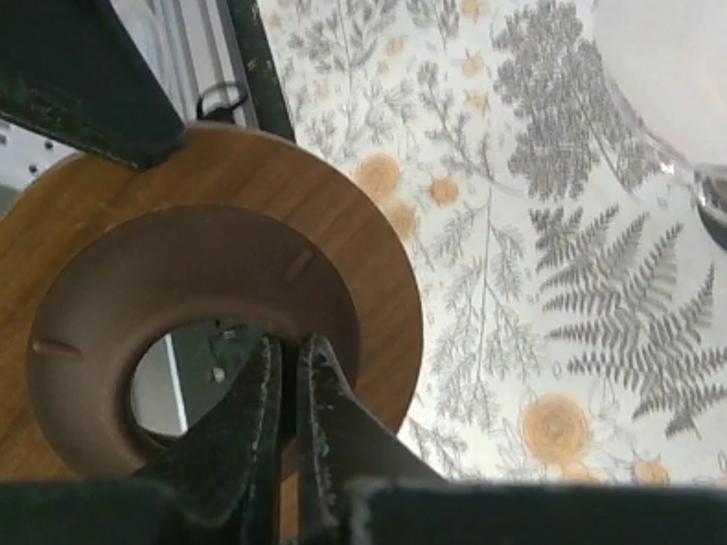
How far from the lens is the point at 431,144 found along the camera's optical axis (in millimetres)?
524

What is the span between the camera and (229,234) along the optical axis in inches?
5.54

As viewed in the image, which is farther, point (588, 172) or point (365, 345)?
point (588, 172)

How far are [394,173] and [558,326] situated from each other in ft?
0.535

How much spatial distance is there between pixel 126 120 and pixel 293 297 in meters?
0.049

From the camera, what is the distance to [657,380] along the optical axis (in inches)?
16.67

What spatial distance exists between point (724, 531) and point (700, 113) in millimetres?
212

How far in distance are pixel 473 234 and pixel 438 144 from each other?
7.4 cm

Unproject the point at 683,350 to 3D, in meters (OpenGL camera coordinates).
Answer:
(0.178, -0.044, -0.420)

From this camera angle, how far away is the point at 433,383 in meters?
0.488

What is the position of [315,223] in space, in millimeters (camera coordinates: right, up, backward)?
(-10, 10, -148)

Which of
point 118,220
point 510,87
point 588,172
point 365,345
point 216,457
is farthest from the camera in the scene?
point 510,87

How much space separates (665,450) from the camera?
0.415 meters

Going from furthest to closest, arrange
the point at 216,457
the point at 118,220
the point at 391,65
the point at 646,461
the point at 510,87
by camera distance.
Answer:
the point at 391,65, the point at 510,87, the point at 646,461, the point at 118,220, the point at 216,457

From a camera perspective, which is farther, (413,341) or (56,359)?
(413,341)

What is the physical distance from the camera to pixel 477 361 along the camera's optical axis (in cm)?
47.6

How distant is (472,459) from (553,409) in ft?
0.198

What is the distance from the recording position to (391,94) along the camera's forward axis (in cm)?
54.8

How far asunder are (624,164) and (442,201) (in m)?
0.120

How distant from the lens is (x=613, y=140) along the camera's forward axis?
1.512ft

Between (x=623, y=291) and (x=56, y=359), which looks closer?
(x=56, y=359)

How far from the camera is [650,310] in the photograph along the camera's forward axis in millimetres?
432

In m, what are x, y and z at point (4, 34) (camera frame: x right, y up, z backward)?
(-0.057, 0.038, -0.109)
